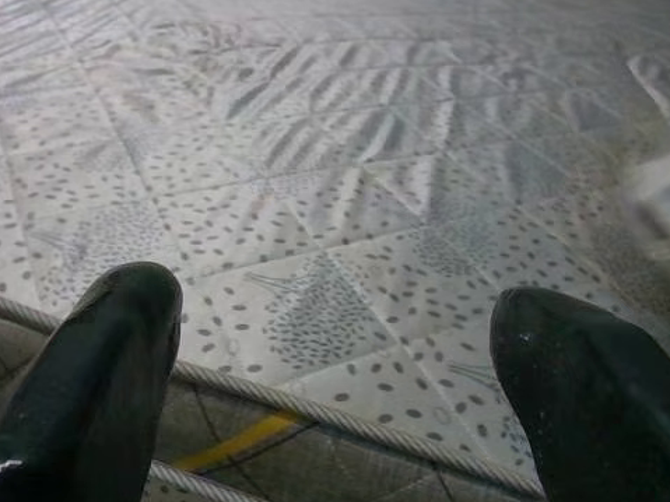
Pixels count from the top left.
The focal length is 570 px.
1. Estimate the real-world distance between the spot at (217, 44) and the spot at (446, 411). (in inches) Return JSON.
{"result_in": 21.8}
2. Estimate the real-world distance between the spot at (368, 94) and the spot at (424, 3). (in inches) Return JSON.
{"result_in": 15.8}
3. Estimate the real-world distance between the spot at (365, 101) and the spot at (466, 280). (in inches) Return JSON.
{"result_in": 11.3}
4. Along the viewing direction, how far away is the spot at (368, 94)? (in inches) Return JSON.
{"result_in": 25.0}
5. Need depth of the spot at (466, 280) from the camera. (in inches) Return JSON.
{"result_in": 16.1}
